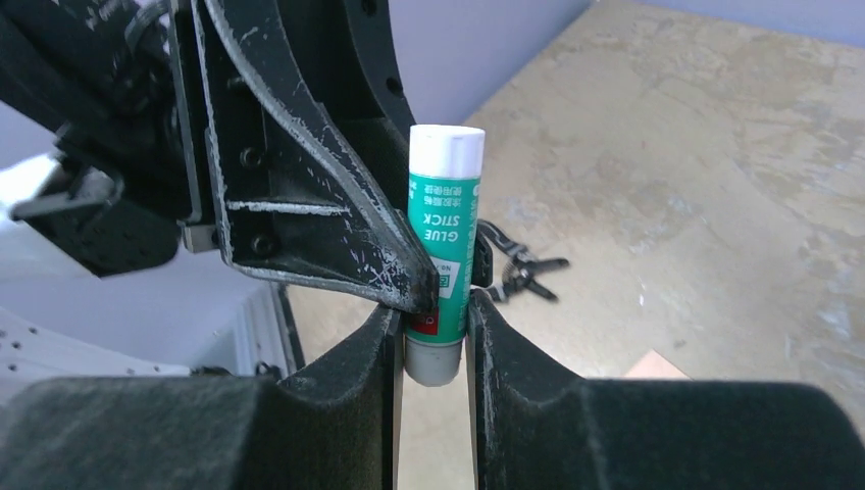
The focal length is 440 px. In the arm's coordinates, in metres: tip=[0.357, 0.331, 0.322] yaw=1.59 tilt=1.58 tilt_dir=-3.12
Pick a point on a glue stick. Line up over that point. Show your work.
Glue stick: at (446, 225)
Spot straight below the gripper: (435, 329)
Error right in the image ≈ 0.027 m
Error up in the image ≈ 0.001 m
Image right, in the arm's axes = (cos(yaw), sin(yaw)) = (cos(1.59), sin(1.59)) = (-0.019, 1.000)
Image up, in the arm's axes = (-sin(yaw), cos(yaw)) = (-1.000, -0.019)
Move = error right × image right + error up × image up = 0.027 × (-0.019, 1.000) + 0.001 × (-1.000, -0.019) = (-0.002, 0.027) m
Target = tip + move = (0.357, 0.331) + (-0.002, 0.027) = (0.355, 0.358) m
Length of the move = √((-0.002)² + 0.027²) = 0.027 m
Lined up before the move (within 0.02 m)? 0.027 ≥ 0.02, so no
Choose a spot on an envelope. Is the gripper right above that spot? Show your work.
Envelope: at (653, 364)
Spot straight below the gripper: (435, 329)
Error right in the image ≈ 0.042 m
Error up in the image ≈ 0.108 m (measured parallel to the ground, though from here the point appears below the landing spot)
Image right, in the arm's axes = (cos(yaw), sin(yaw)) = (cos(1.59), sin(1.59)) = (-0.019, 1.000)
Image up, in the arm's axes = (-sin(yaw), cos(yaw)) = (-1.000, -0.019)
Move = error right × image right + error up × image up = 0.042 × (-0.019, 1.000) + 0.108 × (-1.000, -0.019) = (-0.109, 0.040) m
Target = tip + move = (0.357, 0.331) + (-0.109, 0.040) = (0.248, 0.371) m
Length of the move = √((-0.109)² + 0.040²) = 0.116 m
Lined up (within 0.02 m)? 0.116 ≥ 0.02, so no
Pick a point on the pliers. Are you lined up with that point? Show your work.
Pliers: at (515, 274)
Spot straight below the gripper: (435, 329)
Error right in the image ≈ -0.062 m (measured parallel to the ground, though from here the point appears right of the landing spot)
Error up in the image ≈ 0.246 m
Image right, in the arm's axes = (cos(yaw), sin(yaw)) = (cos(1.59), sin(1.59)) = (-0.019, 1.000)
Image up, in the arm's axes = (-sin(yaw), cos(yaw)) = (-1.000, -0.019)
Move = error right × image right + error up × image up = -0.062 × (-0.019, 1.000) + 0.246 × (-1.000, -0.019) = (-0.245, -0.067) m
Target = tip + move = (0.357, 0.331) + (-0.245, -0.067) = (0.112, 0.264) m
Length of the move = √((-0.245)² + (-0.067)²) = 0.254 m
Lined up (within 0.02 m)? 0.254 ≥ 0.02, so no
